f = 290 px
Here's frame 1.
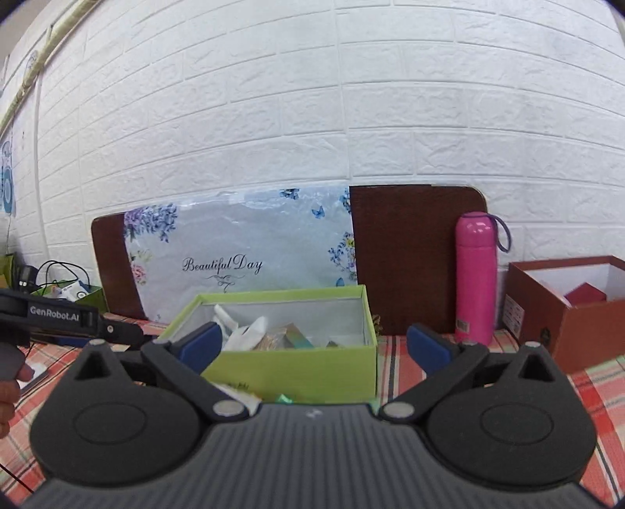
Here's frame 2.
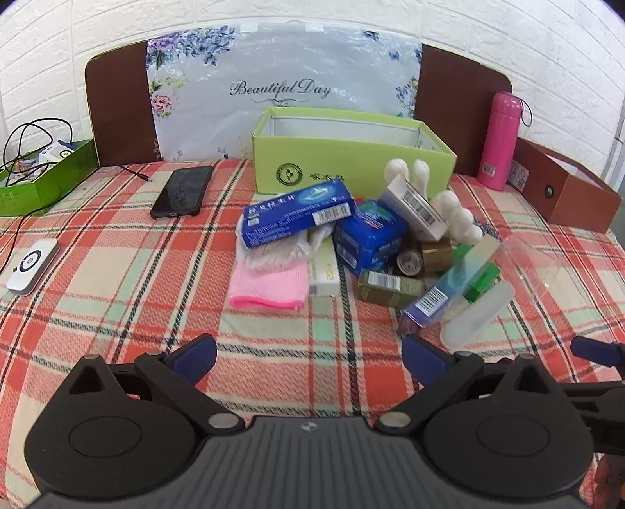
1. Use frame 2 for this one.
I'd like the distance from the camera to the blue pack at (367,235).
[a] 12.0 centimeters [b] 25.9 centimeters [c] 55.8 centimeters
[b] 25.9 centimeters
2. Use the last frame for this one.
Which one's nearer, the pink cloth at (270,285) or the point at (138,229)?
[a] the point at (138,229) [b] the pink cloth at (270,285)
[b] the pink cloth at (270,285)
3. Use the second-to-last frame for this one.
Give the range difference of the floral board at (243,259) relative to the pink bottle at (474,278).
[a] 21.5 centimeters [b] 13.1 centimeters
[b] 13.1 centimeters
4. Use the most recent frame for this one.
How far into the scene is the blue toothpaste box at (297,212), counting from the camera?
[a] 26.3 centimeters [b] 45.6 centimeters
[a] 26.3 centimeters
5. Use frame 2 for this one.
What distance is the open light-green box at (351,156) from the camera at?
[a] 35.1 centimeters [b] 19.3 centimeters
[a] 35.1 centimeters
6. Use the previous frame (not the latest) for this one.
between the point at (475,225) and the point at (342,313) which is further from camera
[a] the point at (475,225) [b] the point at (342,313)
[b] the point at (342,313)
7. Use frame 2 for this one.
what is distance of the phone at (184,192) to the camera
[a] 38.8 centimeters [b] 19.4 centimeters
[a] 38.8 centimeters
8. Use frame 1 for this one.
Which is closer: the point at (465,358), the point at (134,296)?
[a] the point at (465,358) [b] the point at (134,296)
[a] the point at (465,358)
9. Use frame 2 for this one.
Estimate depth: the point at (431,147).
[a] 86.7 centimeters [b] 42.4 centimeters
[b] 42.4 centimeters
